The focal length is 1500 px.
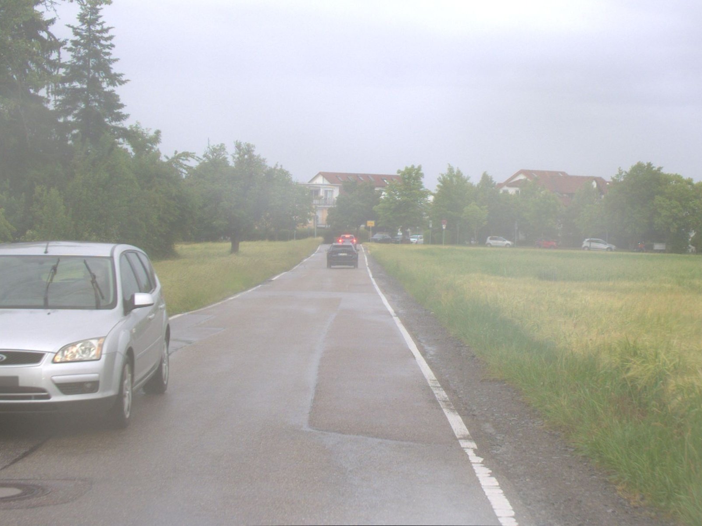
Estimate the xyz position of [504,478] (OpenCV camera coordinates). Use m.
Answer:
(1.02, 1.42, 9.95)

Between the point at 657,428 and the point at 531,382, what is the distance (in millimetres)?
4642

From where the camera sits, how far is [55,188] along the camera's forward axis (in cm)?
6946

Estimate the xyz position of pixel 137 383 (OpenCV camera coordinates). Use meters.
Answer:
(-1.73, 0.97, 12.18)

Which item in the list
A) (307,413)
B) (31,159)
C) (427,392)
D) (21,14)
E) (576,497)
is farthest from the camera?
(31,159)

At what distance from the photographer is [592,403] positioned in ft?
39.0

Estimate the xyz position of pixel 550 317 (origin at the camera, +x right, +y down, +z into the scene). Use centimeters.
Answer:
(263, 71, 1978)

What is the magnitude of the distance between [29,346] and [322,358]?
7815 mm

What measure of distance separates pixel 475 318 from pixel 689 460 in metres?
15.8

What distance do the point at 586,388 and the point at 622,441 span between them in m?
2.89

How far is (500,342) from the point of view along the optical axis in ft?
65.8

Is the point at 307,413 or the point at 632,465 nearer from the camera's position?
the point at 632,465

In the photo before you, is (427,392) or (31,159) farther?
(31,159)

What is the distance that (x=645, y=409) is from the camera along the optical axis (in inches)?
464

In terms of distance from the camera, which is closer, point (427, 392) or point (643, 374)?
point (643, 374)

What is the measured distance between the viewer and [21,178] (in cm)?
7005

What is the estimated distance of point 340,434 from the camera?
12.0 m

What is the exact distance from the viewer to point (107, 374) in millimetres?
11992

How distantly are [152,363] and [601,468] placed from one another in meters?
4.45

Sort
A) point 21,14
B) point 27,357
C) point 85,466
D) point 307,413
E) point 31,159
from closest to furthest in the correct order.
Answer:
point 85,466 → point 27,357 → point 307,413 → point 21,14 → point 31,159

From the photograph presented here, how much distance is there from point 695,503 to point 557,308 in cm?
1409

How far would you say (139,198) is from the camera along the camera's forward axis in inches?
2913

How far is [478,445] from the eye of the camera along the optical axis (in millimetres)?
11503
